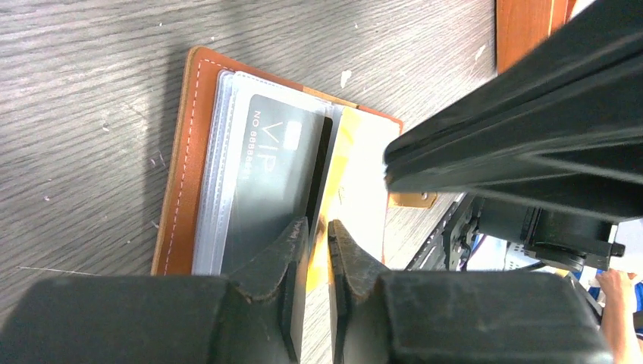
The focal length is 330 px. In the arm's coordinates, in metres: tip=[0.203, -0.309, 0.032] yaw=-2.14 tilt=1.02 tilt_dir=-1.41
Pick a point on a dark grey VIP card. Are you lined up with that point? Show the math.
Dark grey VIP card: pixel (274, 175)
Where the gripper would land if lowered straight down: (314, 222)
Offset right in the picture ≈ -0.020 m
Offset up in the picture ≈ 0.026 m
Picture right, in the arm's axes = (cos(yaw), sin(yaw)) = (cos(-2.14), sin(-2.14)) = (-0.539, -0.842)
Picture up, in the arm's axes = (-sin(yaw), cos(yaw)) = (0.842, -0.539)
Move = offset right * picture right + offset up * picture up = -0.020 * (-0.539, -0.842) + 0.026 * (0.842, -0.539) = (0.033, 0.003) m
New position = tip + move = (0.203, -0.309) + (0.033, 0.003) = (0.236, -0.306) m
Length of the move = sqrt(0.033^2 + 0.003^2) = 0.033 m
Lined up (within 0.02 m)? 0.033 >= 0.02, so no
